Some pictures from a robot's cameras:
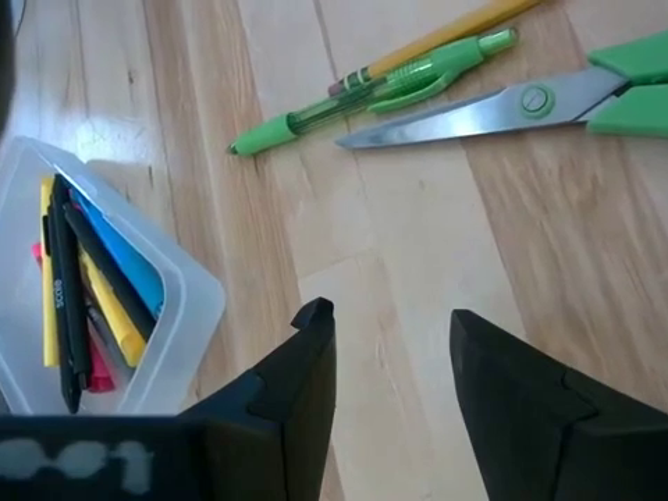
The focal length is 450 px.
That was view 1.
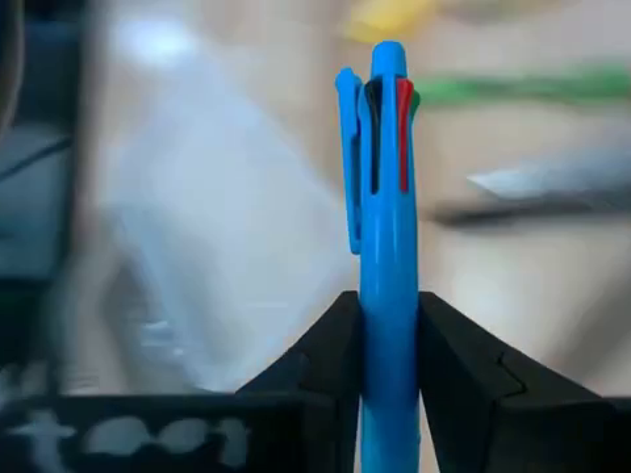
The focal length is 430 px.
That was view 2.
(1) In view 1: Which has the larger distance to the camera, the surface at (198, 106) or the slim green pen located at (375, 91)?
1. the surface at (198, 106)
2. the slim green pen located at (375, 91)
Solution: 1
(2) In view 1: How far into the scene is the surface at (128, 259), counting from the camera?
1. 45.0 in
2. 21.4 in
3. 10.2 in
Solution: 3
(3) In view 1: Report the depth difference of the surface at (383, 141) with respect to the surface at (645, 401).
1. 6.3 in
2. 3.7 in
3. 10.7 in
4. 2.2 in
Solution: 4
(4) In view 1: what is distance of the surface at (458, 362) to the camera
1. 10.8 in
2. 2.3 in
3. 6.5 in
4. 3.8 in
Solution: 4
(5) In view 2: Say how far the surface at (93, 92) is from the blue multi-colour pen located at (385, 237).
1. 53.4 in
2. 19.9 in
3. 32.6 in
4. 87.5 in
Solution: 2
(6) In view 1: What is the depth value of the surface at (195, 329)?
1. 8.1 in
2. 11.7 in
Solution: 1
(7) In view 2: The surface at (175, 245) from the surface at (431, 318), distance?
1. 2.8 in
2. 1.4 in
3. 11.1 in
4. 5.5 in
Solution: 3
